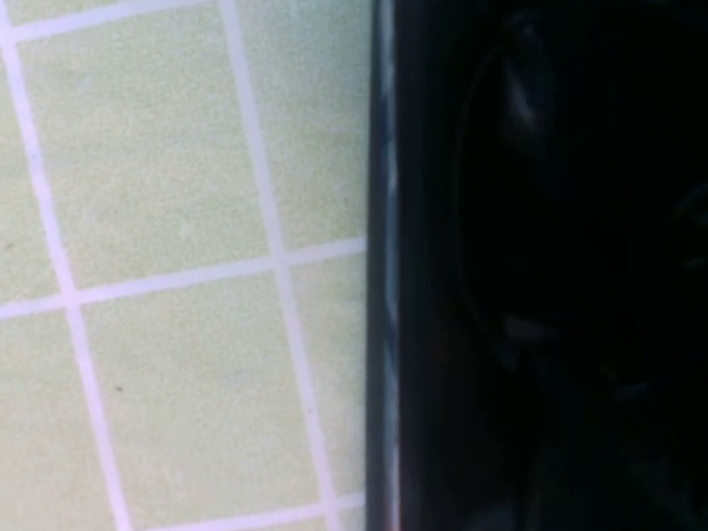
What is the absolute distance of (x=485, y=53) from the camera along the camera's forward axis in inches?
4.72

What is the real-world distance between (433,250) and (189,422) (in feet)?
0.194

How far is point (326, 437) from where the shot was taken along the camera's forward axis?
0.146 metres

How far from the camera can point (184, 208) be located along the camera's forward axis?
14.1 cm

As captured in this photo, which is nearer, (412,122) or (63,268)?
(412,122)

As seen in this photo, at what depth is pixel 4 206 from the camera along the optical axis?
141mm

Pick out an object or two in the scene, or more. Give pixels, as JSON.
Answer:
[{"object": "glasses", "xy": [515, 194]}, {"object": "case wall", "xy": [382, 271]}]

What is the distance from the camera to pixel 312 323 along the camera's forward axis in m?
0.143

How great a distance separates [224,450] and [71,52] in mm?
77

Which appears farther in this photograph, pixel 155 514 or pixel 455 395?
pixel 155 514

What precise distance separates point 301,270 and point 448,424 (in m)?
0.039

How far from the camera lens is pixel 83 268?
0.468 ft

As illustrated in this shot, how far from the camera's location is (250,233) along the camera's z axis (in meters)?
0.141

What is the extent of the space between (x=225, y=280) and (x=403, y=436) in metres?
0.044

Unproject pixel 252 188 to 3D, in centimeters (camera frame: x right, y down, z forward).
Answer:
(-1.8, -1.4, 14.0)

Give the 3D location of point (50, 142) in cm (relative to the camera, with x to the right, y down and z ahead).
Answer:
(-5.4, -2.2, 14.0)

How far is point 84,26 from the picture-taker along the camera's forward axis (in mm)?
137
